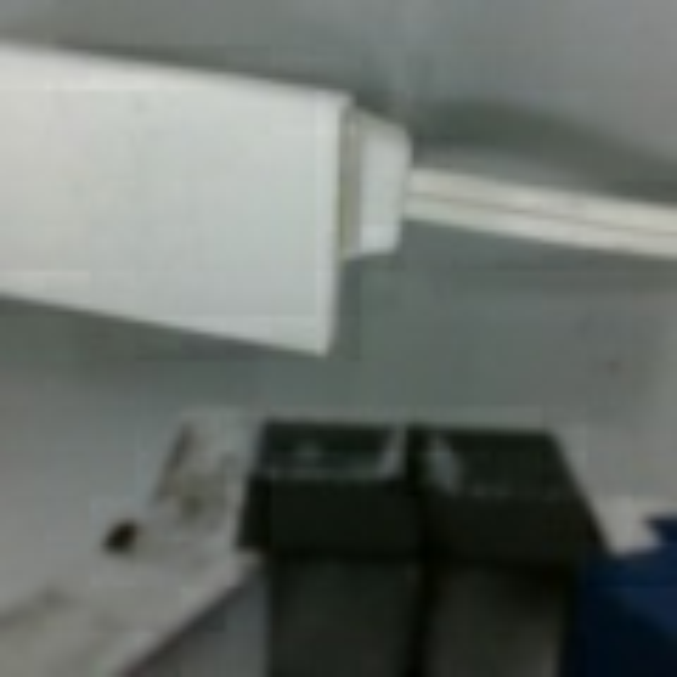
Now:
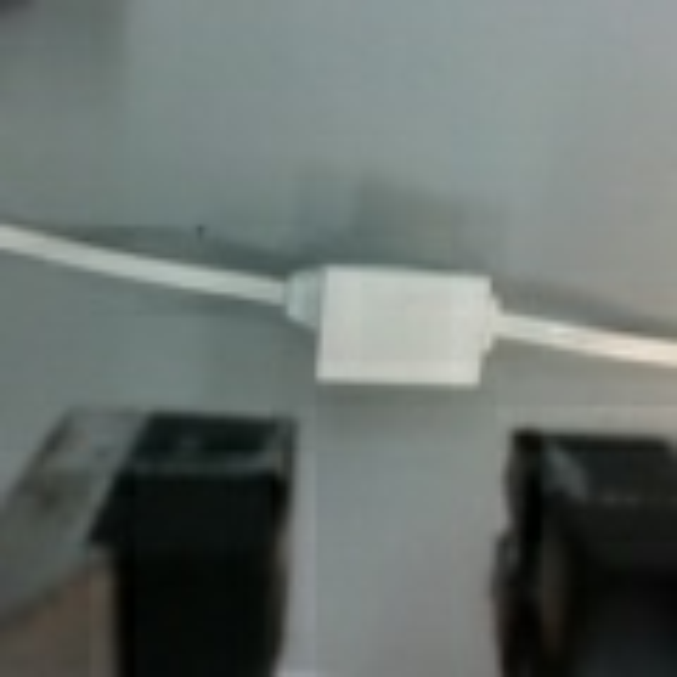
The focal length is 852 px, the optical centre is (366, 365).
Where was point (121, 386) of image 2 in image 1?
out of view
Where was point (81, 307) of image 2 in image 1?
out of view
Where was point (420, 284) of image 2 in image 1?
[202, 101]
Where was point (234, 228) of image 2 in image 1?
out of view
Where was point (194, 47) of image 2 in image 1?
out of view
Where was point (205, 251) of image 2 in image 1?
out of view
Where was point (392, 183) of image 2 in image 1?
out of view
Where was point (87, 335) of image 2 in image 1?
out of view
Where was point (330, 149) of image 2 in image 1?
out of view
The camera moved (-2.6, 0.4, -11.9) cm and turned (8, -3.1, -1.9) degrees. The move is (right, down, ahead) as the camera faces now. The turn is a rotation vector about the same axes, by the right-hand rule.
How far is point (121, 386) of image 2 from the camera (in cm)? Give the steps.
Match in image 1: out of view, so can't triangulate
Depth ~ 25.7 cm
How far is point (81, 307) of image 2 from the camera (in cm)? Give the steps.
Match in image 1: out of view, so can't triangulate
Depth ~ 25.0 cm
